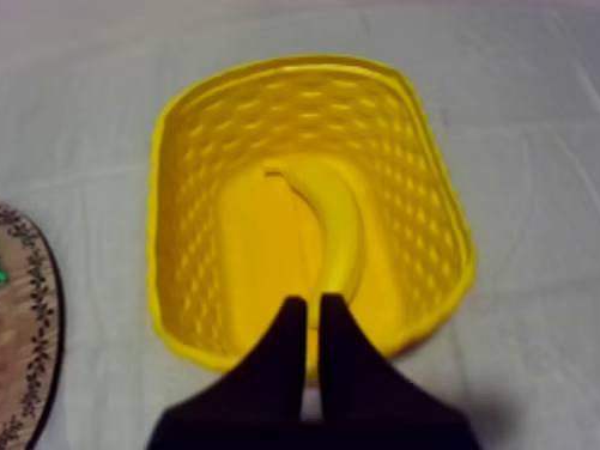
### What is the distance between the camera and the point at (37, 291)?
35.5 cm or so.

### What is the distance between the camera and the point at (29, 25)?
47.4 cm or so.

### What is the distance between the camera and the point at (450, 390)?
30.1 cm or so.

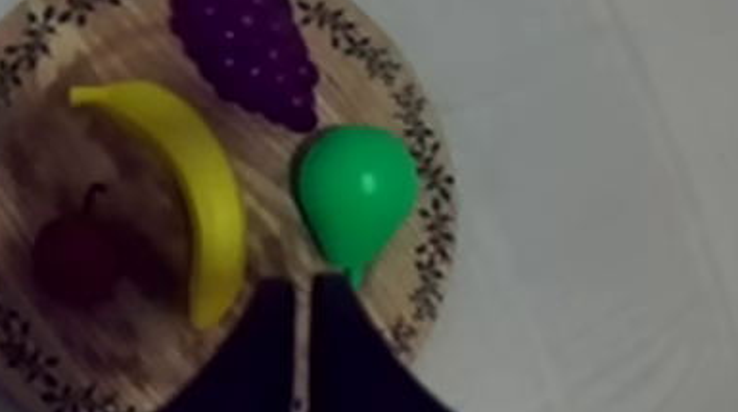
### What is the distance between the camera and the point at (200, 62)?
40.4 cm or so.

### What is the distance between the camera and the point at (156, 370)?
38.3 cm or so.

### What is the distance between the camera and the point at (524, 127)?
50.4 cm or so.

